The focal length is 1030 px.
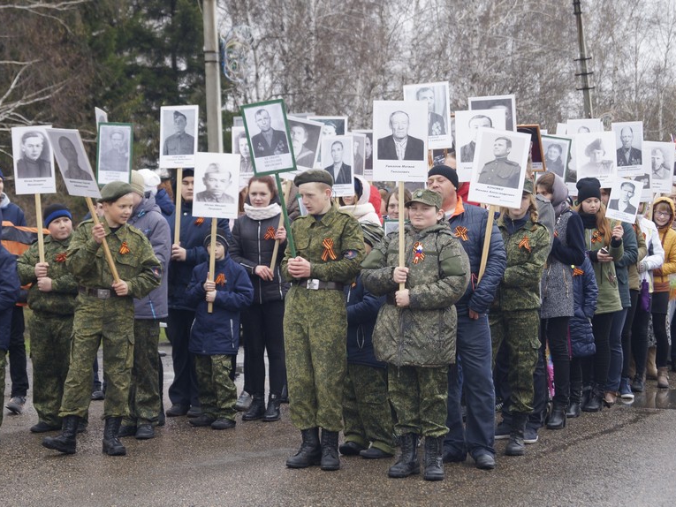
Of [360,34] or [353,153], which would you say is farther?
[360,34]

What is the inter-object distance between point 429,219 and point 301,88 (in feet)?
78.0

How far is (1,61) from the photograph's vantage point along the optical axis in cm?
1999

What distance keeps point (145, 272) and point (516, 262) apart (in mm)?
2791

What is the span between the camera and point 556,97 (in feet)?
116

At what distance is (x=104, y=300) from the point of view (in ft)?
25.3

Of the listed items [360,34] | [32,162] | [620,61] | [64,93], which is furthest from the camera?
[620,61]

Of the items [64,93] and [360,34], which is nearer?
[64,93]

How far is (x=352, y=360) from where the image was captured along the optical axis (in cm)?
752

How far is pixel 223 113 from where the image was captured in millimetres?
27110

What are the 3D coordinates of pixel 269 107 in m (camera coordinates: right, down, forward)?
(-0.51, -1.10, 7.80)

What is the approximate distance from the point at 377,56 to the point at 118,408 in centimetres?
2495

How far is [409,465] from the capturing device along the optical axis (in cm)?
684

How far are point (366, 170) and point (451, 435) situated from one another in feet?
15.1

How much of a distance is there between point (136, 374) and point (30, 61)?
535 inches

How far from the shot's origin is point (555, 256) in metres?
8.64

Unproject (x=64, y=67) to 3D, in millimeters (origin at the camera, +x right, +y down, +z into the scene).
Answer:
(-5568, -3793, 20988)

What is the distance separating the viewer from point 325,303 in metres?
7.16

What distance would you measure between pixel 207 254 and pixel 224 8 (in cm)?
2279

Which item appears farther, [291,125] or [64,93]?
[64,93]

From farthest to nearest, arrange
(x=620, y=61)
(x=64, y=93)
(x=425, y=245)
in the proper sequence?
1. (x=620, y=61)
2. (x=64, y=93)
3. (x=425, y=245)

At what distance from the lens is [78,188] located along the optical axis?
25.7ft

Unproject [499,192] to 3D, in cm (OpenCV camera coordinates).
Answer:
(115, -43, 736)
